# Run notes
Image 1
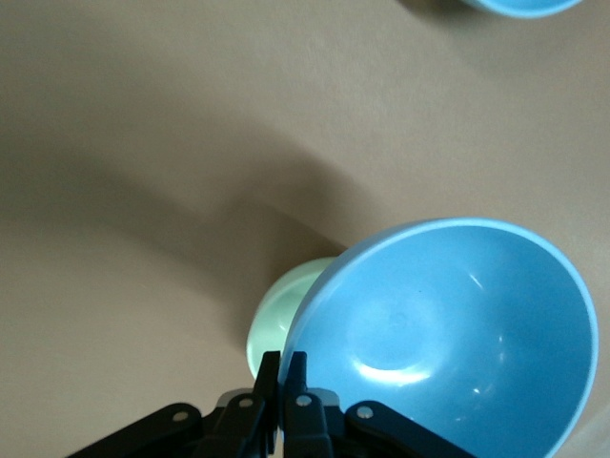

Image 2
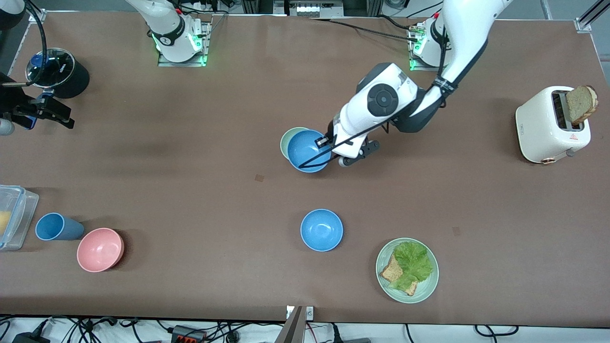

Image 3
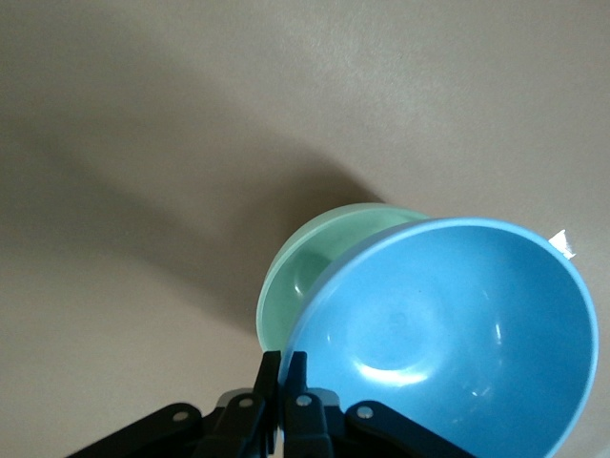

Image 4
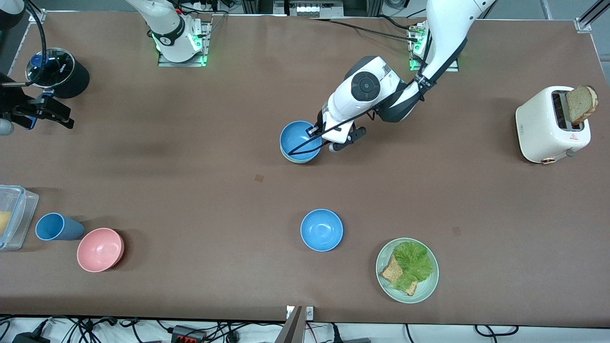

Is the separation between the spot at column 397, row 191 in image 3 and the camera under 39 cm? Yes.
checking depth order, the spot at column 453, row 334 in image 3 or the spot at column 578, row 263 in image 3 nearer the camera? spot at column 453, row 334 in image 3
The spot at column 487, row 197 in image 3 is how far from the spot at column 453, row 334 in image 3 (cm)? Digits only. 12.6
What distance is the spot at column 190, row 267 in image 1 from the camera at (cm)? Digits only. 29.1
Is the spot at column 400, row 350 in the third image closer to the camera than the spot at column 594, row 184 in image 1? Yes.
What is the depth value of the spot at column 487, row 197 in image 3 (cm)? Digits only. 26.3
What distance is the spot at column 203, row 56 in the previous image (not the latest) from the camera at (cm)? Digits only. 20.0
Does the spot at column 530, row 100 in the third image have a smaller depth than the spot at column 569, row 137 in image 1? Yes.
